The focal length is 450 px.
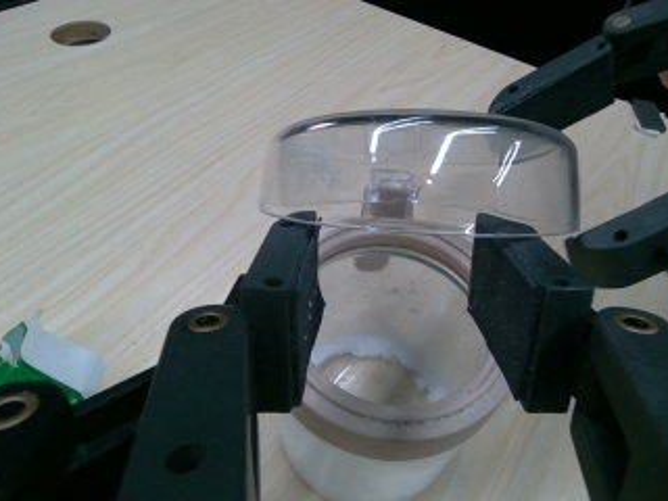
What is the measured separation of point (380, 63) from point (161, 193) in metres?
0.238

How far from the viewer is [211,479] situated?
48 mm

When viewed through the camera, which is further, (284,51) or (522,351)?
(284,51)

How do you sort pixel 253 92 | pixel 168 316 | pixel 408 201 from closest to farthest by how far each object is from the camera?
pixel 408 201
pixel 168 316
pixel 253 92

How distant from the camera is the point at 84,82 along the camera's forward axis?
14.55 inches

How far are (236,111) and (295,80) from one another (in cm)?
6.6

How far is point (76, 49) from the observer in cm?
40.1

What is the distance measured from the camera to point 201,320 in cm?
7.5

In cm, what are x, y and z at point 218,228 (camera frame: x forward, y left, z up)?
(27.7, 6.9, 1.3)

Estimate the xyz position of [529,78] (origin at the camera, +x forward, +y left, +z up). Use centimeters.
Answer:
(15.2, -6.8, 6.0)

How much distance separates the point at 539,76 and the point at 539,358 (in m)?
0.115

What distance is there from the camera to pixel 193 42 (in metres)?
0.421

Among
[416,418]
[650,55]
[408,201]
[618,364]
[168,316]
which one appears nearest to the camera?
[618,364]

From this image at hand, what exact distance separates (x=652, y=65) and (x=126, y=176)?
290 millimetres

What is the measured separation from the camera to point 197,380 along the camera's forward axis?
0.202ft

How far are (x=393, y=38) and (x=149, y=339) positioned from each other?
1.213 ft

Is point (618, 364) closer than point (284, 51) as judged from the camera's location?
Yes

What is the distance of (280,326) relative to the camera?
7.7cm

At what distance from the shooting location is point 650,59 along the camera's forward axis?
14.0 centimetres

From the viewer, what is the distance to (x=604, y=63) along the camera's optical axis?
142 millimetres

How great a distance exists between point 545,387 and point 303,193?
2.30 inches

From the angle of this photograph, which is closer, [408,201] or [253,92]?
[408,201]

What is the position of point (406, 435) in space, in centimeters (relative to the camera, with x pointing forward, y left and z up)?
(11.4, -1.8, -4.7)
